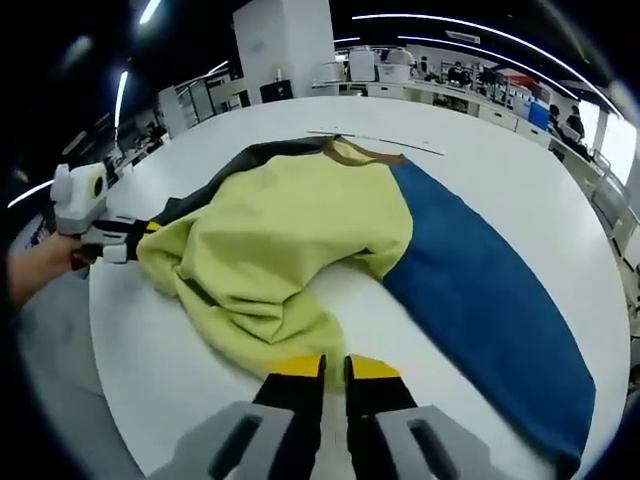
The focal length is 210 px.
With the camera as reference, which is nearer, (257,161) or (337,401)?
(337,401)

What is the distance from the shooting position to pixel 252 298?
128 mm

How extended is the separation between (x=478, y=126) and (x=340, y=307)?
0.664 m

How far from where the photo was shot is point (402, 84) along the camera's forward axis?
147.6 cm

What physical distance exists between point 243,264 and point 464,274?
0.165 metres

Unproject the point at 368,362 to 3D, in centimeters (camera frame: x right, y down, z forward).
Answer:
(1.9, 5.3, 9.5)

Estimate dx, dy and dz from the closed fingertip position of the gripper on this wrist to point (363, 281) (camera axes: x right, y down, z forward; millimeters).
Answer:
(13, -36, 25)

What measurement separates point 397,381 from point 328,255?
0.298 ft

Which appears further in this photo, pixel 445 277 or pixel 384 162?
pixel 384 162

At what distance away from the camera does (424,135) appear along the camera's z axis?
0.348 metres

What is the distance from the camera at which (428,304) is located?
0.133m

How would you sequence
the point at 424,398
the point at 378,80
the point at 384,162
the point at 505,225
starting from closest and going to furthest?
the point at 424,398
the point at 505,225
the point at 384,162
the point at 378,80

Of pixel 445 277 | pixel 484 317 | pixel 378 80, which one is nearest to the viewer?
pixel 484 317

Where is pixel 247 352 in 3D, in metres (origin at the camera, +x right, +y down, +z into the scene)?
(-0.052, 0.061, 0.116)

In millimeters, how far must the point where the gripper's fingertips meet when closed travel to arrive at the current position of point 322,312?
26

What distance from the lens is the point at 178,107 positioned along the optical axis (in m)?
3.594

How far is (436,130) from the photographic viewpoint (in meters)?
0.372

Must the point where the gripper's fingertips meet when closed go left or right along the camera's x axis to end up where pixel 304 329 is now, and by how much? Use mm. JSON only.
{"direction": "left", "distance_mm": 28}

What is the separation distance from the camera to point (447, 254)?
0.514 ft

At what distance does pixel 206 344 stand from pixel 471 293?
0.673 ft

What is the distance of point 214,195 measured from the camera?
25.3 cm

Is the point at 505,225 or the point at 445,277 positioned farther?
the point at 505,225

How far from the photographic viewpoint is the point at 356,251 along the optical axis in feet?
0.490

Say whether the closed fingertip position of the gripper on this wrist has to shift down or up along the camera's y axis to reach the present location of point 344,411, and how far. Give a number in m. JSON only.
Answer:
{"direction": "down", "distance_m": 0.034}

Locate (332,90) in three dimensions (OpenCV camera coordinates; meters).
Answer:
(0.030, -2.250, 2.224)

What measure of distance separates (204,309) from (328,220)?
0.115 m

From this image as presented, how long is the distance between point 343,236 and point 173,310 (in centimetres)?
16.8
